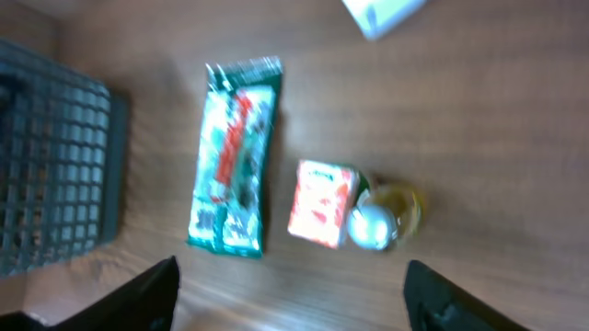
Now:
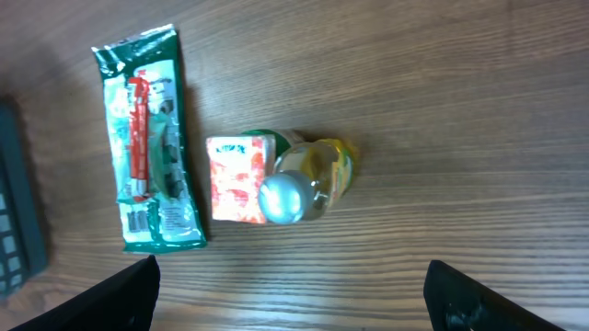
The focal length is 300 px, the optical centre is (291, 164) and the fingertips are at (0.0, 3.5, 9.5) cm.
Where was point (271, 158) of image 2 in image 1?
[354, 191]
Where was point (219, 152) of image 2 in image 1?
[310, 175]
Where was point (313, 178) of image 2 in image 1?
[396, 216]
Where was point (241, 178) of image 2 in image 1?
[324, 203]
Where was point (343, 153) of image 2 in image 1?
[416, 201]
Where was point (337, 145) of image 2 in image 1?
[413, 193]
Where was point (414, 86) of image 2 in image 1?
[494, 157]
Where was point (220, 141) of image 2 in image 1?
[312, 165]
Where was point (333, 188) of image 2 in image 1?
[408, 229]
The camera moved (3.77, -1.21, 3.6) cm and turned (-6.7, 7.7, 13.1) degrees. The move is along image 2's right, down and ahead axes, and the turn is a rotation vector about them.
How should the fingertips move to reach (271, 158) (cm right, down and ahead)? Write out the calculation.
Same point in image 1: (354, 191)
Lens distortion: small
Corrected for the turn = (354, 191) rotated by (6.7, -7.7, -13.1) degrees = (313, 146)
Shift in x = 313 - 271 = 42 px
Pixels from centre = 313 - 291 = 22 px
Depth = (focal length · move right - pixels from centre · move ahead) / shift = (300 · 3.77 - 22 · 3.6) / 42 = (1131 - 79.2) / 42 = 1051.8 / 42 = 25.0 cm
Right of the camera = (x - centre x) · depth / focal length = (271 - 291) · 25.0 / 300 = -1.7 cm
Down from the camera = (y - centre y) · depth / focal length = (158 - 164) · 25.0 / 300 = -0.5 cm
From the fingertips = (right, down, depth) - fingertips = (-1.7, -0.5, 25.0) - (0.0, 3.5, 9.5) = (-1.7, -4.0, 15.5) cm
Between the fingers? no
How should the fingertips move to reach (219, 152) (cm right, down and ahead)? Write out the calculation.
Same point in image 1: (310, 175)
Lens distortion: small
Corrected for the turn = (310, 175) rotated by (6.7, -7.7, -13.1) degrees = (268, 140)
Shift in x = 268 - 219 = 49 px
Pixels from centre = 268 - 291 = -23 px
Depth = (focal length · move right - pixels from centre · move ahead) / shift = (300 · 3.77 - (-23) · 3.6) / 49 = (1131 - (-82.8)) / 49 = 1213.8 / 49 = 24.8 cm
Right of the camera = (x - centre x) · depth / focal length = (219 - 291) · 24.8 / 300 = -6.0 cm
Down from the camera = (y - centre y) · depth / focal length = (152 - 164) · 24.8 / 300 = -1.0 cm
From the fingertips = (right, down, depth) - fingertips = (-6.0, -1.0, 24.8) - (0.0, 3.5, 9.5) = (-6.0, -4.5, 15.3) cm
Between the fingers? no
